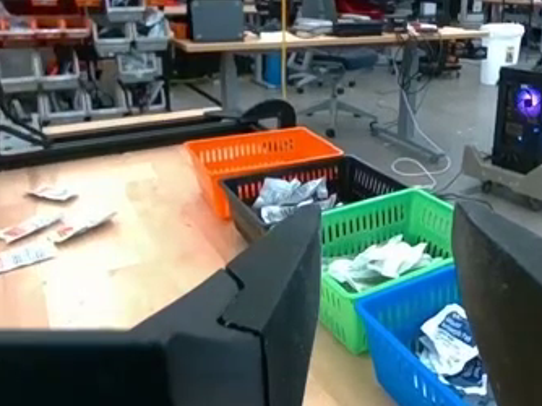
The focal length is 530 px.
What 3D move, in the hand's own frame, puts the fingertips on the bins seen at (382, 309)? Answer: right: 18 millimeters / down: 160 millimeters / forward: 169 millimeters
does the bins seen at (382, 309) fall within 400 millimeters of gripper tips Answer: yes
